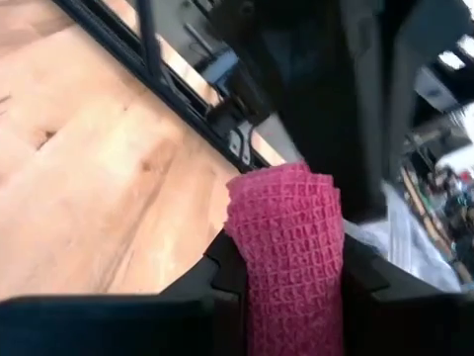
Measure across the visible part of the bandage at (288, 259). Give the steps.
Physical size ≈ 2.3 cm
Edge pixels: (244, 259), (342, 259)
Size in the image = 342 - 244 = 98 px
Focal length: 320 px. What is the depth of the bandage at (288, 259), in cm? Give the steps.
Depth = focal length · physical size / size in the image = 320 · 2.3 / 98 = 7.5 cm
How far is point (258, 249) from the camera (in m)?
0.076
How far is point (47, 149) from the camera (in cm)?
31.9
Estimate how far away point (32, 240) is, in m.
0.265
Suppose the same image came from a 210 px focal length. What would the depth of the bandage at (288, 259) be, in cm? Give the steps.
Depth = focal length · physical size / size in the image = 210 · 2.3 / 98 = 4.9 cm
